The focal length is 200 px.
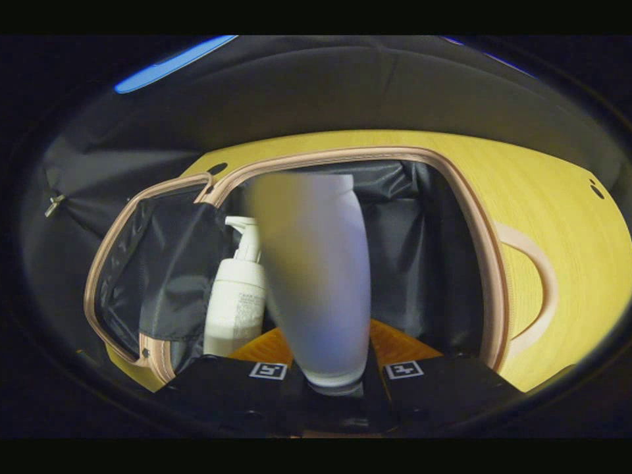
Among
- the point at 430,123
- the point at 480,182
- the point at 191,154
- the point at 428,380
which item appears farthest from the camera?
the point at 191,154

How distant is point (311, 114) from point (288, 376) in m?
0.462

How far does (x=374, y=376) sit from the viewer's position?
60 mm

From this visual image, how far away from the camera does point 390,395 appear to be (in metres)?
0.041

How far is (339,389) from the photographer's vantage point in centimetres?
6.3

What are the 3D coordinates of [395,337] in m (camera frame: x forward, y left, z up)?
(0.095, -0.046, -0.066)

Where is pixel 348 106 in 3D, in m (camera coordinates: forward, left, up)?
(0.299, -0.056, 0.294)

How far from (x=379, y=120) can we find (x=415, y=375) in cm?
44.6

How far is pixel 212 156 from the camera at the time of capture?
45.9 cm

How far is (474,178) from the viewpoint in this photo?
20.1 cm

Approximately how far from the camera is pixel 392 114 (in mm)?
293

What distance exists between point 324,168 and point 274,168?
6.0cm

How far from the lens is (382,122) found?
33.1cm

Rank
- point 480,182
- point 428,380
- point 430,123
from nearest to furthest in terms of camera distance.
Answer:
point 428,380 → point 480,182 → point 430,123

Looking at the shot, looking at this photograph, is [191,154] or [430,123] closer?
[430,123]

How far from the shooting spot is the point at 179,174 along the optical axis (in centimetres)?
44.3

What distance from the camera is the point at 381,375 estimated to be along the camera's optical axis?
59 mm

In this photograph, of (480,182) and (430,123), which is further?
(430,123)

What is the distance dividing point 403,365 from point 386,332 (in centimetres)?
4.4

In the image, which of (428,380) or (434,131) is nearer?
(428,380)

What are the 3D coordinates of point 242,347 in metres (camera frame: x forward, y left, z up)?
(0.086, 0.042, -0.067)

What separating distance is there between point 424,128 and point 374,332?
43.9 cm

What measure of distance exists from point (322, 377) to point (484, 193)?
28.5cm
